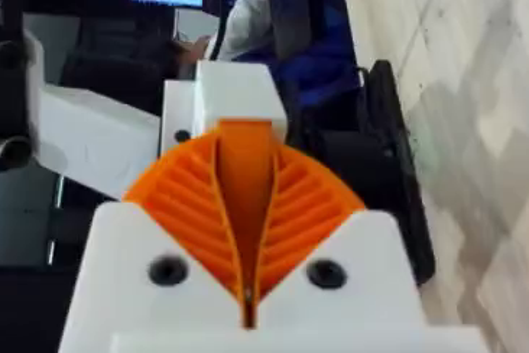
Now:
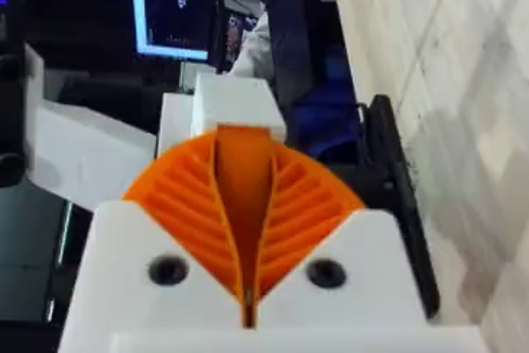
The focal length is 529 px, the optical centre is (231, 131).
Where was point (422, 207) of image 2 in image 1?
[421, 176]
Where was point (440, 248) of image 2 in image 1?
[437, 218]
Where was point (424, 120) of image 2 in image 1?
[425, 91]
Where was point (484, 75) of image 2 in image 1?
[489, 51]
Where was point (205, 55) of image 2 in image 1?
[200, 2]
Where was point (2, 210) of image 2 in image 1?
out of view
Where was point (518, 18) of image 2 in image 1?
out of view
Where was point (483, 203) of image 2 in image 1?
[482, 177]
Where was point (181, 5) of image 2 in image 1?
out of view
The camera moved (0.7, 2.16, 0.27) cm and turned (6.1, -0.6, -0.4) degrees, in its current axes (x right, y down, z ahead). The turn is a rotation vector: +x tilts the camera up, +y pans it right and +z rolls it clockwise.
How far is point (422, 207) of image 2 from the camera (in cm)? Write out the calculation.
In image 1: (421, 176)
Lens distortion: small
With the camera's turn undone = (421, 176) rotated by (-6.1, 0.6, 0.4) degrees = (430, 235)
Parallax in y = 235 - 207 = 28 px
Pixels from centre = 235 - 131 = 104 px
Depth = (focal length · move down - pixels from centre · move ahead) / parallax = (529 · 2.16 - 104 · 0.27) / 28 = (1142.64 - 28.08) / 28 = 1114.56 / 28 = 39.8 cm
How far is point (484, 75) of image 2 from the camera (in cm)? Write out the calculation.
In image 1: (489, 51)
Lens distortion: small
With the camera's turn undone = (489, 51) rotated by (-6.1, 0.6, 0.4) degrees = (494, 109)
Parallax in y = 109 - 75 = 34 px
Pixels from centre = 109 - 131 = -22 px
Depth = (focal length · move down - pixels from centre · move ahead) / parallax = (529 · 2.16 - (-22) · 0.27) / 34 = (1142.64 - (-5.94)) / 34 = 1148.58 / 34 = 33.8 cm
